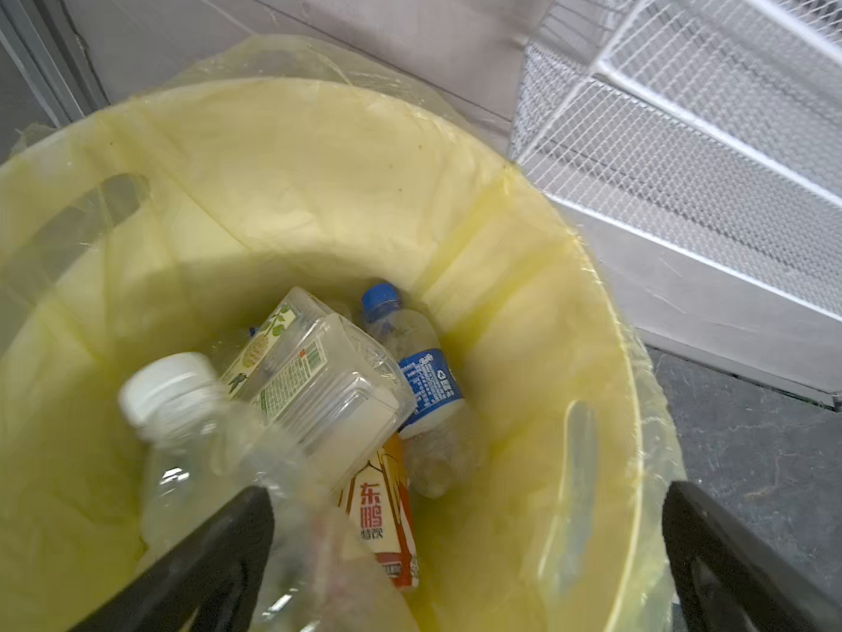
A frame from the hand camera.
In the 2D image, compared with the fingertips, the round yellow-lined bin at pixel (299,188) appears higher.
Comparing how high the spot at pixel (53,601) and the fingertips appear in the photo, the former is lower.
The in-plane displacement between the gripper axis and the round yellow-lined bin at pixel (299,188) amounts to 97 mm left and 27 mm up.
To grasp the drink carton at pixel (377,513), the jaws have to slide left.
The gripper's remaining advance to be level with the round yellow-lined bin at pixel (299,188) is 174 mm.
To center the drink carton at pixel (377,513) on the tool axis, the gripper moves 50 mm left and 124 mm down.
